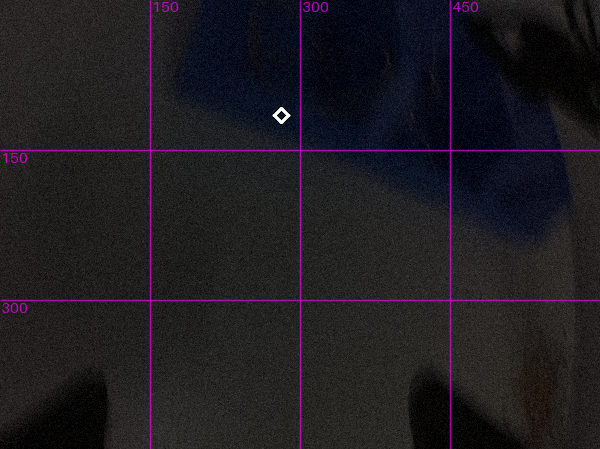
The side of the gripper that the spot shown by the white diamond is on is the right.
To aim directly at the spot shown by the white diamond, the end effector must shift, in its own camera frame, up.
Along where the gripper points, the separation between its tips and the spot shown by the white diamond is 0.206 meters.
